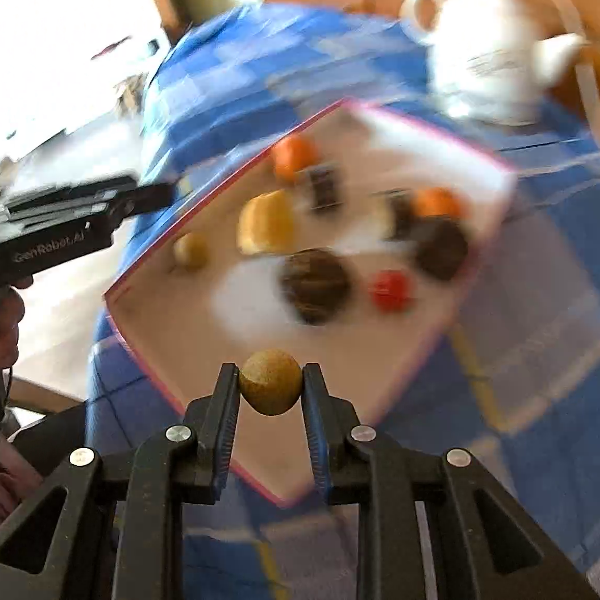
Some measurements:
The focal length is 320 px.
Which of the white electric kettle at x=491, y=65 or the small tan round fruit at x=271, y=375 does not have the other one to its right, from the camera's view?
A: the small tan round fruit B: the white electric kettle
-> B
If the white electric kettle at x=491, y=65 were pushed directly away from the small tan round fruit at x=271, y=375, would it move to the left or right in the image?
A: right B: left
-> A
